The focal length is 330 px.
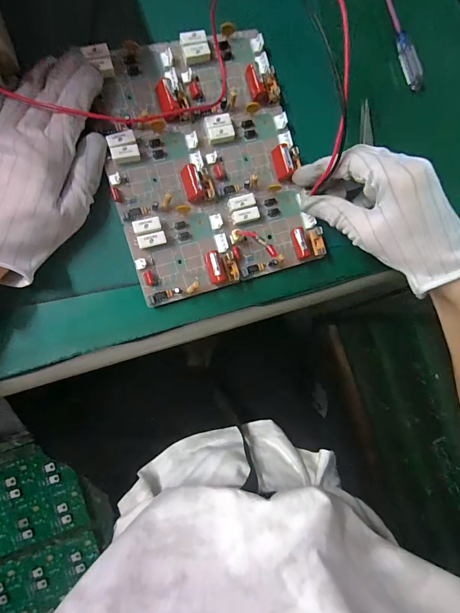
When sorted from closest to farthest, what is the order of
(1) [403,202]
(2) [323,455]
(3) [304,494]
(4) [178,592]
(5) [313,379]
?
(1) [403,202] < (4) [178,592] < (3) [304,494] < (2) [323,455] < (5) [313,379]

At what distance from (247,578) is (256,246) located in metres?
0.28

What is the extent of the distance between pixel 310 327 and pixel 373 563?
0.76m

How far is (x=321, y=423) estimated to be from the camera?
101.1 cm

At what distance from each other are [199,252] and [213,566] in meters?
0.27

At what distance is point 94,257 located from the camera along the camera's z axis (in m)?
0.28

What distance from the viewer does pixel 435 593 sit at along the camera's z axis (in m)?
0.24

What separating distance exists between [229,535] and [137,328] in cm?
20.3

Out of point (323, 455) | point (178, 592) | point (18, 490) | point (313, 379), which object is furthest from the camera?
point (313, 379)

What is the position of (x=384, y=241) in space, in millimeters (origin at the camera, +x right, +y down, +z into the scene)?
(120, -50, 256)

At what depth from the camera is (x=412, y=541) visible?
79.5cm

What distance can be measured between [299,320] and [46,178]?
88.2 cm

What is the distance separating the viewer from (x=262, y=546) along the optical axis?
0.29 metres

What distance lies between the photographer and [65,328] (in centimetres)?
27.2

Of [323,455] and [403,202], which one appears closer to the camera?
[403,202]

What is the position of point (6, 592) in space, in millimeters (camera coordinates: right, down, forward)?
(-438, 561, 648)

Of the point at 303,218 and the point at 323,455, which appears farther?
the point at 323,455

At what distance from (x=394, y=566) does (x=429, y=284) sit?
0.755 feet

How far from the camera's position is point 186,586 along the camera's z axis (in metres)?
0.28

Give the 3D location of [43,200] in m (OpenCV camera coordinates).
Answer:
(-0.132, -0.075, 0.235)

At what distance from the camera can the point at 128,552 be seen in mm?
292

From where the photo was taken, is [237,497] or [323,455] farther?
[323,455]

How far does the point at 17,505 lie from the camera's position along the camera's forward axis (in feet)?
2.15
